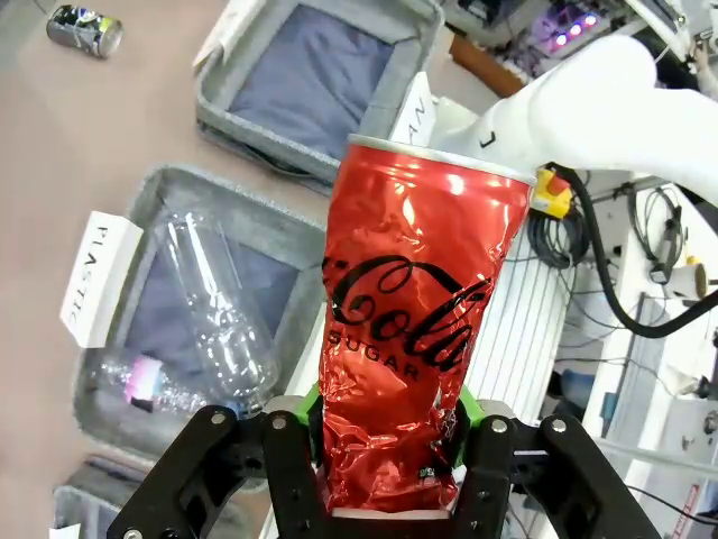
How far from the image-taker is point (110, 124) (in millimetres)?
387

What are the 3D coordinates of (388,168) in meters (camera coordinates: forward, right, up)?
(0.090, 0.007, 0.024)

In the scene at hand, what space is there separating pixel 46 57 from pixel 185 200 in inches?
11.08

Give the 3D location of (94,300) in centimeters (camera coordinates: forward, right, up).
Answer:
(35.0, -26.7, -2.5)

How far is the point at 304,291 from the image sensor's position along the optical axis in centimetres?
46.8

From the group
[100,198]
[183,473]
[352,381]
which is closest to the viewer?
[183,473]

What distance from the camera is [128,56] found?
1.275ft

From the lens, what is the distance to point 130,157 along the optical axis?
1.308 feet

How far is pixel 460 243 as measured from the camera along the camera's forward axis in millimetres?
93

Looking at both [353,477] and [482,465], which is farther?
[353,477]

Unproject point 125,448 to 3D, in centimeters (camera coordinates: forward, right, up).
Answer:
(36.5, -25.6, -18.9)

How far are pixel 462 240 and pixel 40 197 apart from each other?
47.5cm

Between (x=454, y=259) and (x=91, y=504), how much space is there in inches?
21.12

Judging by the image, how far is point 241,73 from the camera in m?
0.439

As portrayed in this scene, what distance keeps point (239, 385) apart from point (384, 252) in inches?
15.14

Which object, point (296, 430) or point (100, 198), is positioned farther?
point (100, 198)

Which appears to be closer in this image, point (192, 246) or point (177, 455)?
point (177, 455)

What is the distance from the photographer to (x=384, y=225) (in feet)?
0.307

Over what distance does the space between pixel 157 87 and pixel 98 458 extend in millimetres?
449

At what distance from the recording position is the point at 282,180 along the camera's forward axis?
470mm

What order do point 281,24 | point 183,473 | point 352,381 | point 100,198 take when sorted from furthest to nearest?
point 281,24 > point 100,198 > point 352,381 > point 183,473

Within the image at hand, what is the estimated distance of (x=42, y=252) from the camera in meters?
0.360

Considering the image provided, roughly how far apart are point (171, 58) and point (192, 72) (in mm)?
35
